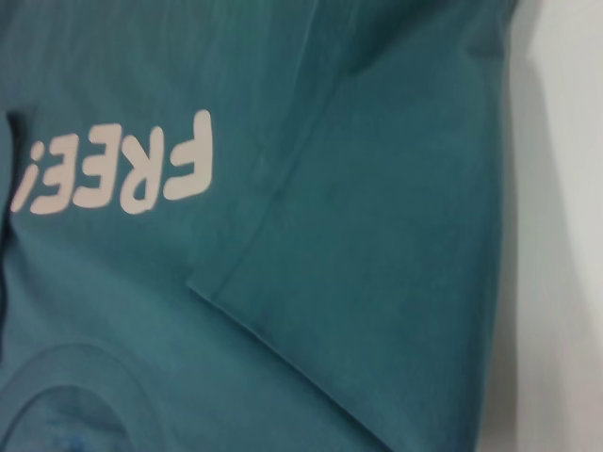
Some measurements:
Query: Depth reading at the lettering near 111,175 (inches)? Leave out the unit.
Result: 13.9
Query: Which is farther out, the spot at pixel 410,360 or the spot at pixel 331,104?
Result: spot at pixel 331,104
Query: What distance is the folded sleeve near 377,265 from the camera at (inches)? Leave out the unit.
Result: 9.5
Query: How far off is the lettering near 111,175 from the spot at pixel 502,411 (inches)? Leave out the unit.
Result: 10.2
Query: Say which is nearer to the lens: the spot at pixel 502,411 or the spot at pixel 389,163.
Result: spot at pixel 502,411
